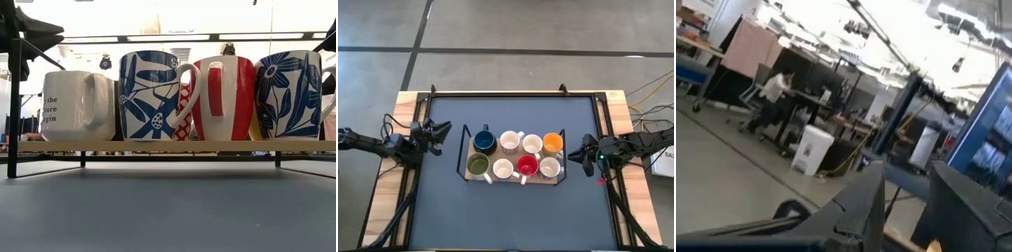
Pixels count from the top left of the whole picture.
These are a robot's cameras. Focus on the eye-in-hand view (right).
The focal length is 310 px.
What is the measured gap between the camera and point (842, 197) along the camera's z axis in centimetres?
7.6

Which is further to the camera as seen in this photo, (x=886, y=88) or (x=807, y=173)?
(x=886, y=88)

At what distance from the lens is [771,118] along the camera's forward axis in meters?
4.150

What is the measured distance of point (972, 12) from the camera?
10.875 ft

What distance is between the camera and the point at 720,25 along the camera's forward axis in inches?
178.99

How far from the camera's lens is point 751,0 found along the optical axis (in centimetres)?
473.4

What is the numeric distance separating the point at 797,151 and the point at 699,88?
5.629ft

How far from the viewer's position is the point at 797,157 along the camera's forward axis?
3.686 meters

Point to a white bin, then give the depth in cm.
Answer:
[811,148], 364.2 cm

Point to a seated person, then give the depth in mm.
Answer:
(773, 90), 3999 mm

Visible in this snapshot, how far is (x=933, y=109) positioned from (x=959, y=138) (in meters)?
0.423

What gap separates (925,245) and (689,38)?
373.6 cm

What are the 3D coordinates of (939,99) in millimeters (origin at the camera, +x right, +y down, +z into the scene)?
(406, -110, 1261)

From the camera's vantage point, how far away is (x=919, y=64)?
15.011 feet

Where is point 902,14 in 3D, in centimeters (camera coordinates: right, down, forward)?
(79.0, -149.1, 401.2)

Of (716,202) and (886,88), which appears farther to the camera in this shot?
(886,88)

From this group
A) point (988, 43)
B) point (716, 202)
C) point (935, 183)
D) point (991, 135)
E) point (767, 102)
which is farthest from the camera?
point (767, 102)

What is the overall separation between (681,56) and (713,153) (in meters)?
1.453

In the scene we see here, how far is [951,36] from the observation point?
3956 mm
